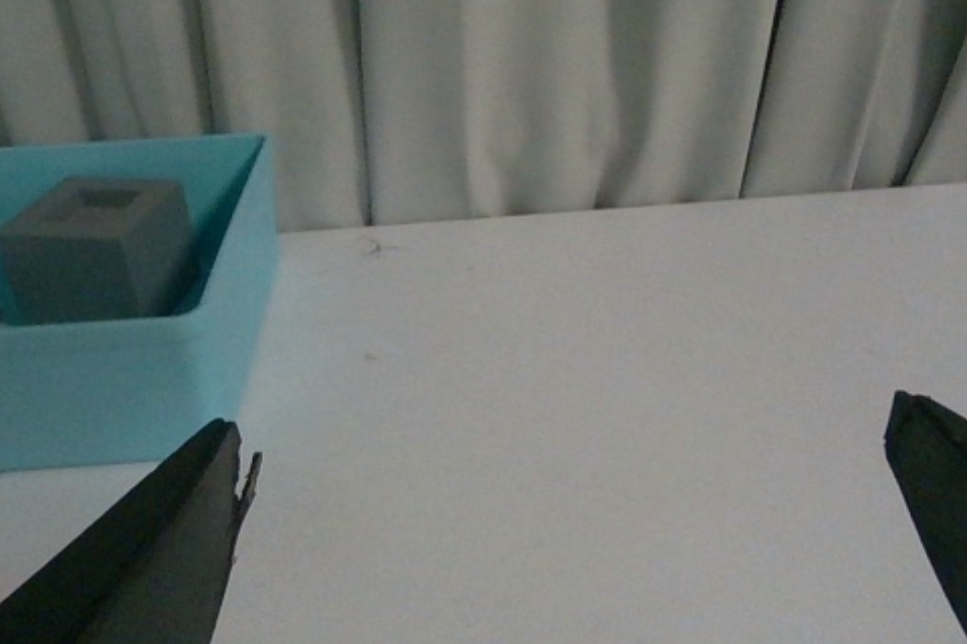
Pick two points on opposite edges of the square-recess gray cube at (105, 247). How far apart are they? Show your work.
Actual size ≈ 12.5 cm
Opposite edges: (1, 254), (193, 242)
Apparent size = √((193 - 1)² + (254 - 242)²) = 192 px
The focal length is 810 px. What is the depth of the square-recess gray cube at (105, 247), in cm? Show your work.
Depth = focal length · actual size / apparent size = 810 · 12.5 / 192 = 52.7 cm
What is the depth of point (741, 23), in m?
0.61
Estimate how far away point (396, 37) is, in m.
0.60
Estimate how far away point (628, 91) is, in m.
0.66
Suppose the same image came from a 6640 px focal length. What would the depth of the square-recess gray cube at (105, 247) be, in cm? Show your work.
Depth = focal length · actual size / apparent size = 6640 · 12.5 / 192 = 432.3 cm
